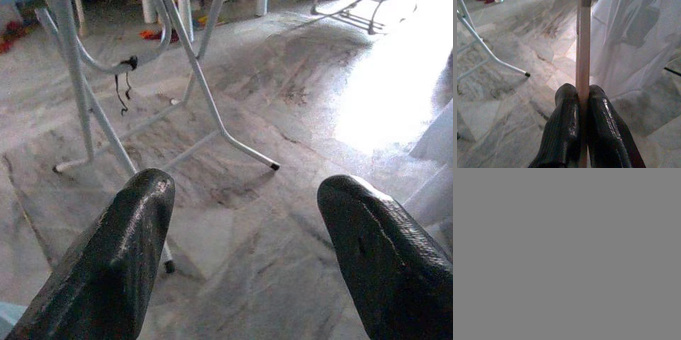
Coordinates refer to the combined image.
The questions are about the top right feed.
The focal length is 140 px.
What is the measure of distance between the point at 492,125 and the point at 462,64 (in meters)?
0.546

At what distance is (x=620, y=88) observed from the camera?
2.436 feet

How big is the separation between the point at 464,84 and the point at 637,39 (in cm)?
102.3

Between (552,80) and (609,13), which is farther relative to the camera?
(552,80)

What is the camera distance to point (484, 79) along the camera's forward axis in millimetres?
934

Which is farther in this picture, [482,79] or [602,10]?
[482,79]

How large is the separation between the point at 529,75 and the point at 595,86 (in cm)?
90.0

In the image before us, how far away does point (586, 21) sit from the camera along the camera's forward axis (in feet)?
0.276

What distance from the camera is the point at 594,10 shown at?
15.36 inches

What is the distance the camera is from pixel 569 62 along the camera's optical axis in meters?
1.013

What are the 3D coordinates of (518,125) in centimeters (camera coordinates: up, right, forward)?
(-23.0, -27.8, 77.1)

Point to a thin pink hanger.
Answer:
(582,45)

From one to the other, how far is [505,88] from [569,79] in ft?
1.346

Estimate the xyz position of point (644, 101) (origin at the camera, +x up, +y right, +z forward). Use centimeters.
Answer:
(-11.0, 44.8, 84.6)

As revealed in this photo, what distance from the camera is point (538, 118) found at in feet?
2.585

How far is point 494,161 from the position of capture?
677mm

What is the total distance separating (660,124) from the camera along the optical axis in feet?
2.522

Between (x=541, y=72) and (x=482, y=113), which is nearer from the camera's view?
(x=482, y=113)
